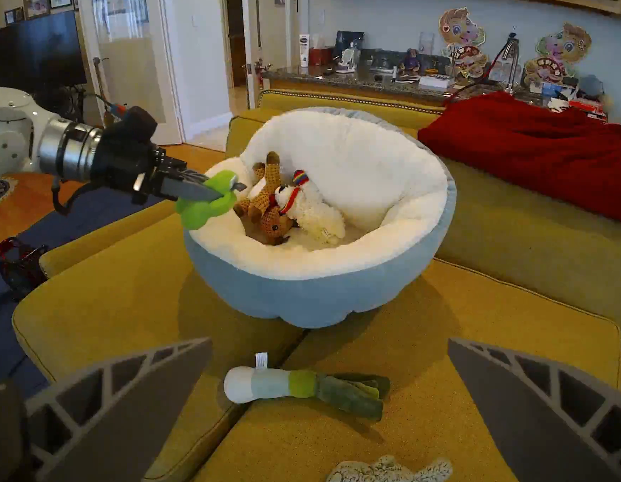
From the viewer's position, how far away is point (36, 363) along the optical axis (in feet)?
2.051

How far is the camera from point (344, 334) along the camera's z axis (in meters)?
0.612

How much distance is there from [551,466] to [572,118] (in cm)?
103.3

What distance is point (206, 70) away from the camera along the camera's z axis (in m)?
3.717

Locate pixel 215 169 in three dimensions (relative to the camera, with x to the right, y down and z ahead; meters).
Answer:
(-0.206, -0.154, 0.745)

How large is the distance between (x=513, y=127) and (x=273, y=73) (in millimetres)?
1515

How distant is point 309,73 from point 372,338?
176.0 cm

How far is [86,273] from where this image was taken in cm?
76.6

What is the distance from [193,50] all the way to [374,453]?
158.08 inches

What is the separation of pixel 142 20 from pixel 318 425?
3.878m

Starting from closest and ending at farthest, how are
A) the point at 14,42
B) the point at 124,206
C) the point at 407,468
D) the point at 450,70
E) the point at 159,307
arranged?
1. the point at 407,468
2. the point at 159,307
3. the point at 450,70
4. the point at 124,206
5. the point at 14,42

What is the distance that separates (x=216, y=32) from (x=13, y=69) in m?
2.262

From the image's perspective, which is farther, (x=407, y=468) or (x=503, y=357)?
(x=407, y=468)

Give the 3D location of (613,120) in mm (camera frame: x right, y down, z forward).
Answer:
(1650, -671, 1580)

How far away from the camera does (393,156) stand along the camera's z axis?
576mm

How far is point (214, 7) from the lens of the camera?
349.7cm

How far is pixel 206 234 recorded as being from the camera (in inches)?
21.76

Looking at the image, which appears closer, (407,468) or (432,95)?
(407,468)

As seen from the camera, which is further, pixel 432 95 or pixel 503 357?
pixel 432 95

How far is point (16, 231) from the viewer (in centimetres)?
227.6

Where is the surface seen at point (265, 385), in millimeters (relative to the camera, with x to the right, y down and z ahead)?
(-70, 218, 509)

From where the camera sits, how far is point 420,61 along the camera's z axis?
6.652ft

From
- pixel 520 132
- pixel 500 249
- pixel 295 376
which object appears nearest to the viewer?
pixel 295 376
